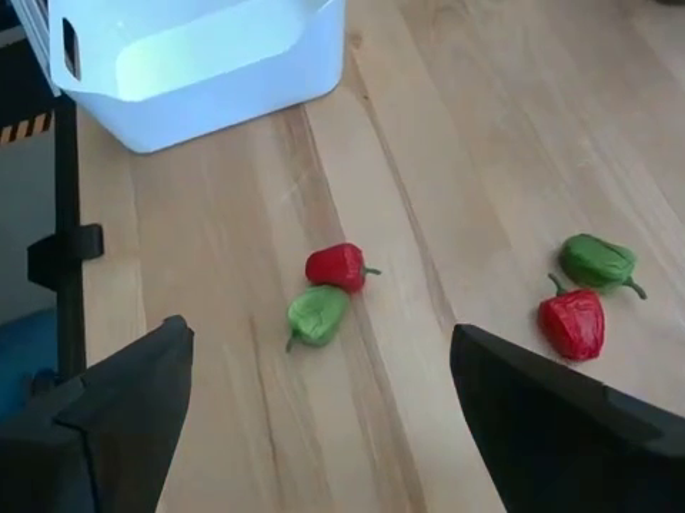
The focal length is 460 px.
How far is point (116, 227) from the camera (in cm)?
33.8
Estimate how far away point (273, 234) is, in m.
0.311
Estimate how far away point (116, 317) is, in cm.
31.0
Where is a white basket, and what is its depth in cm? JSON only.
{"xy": [200, 59], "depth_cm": 38.2}
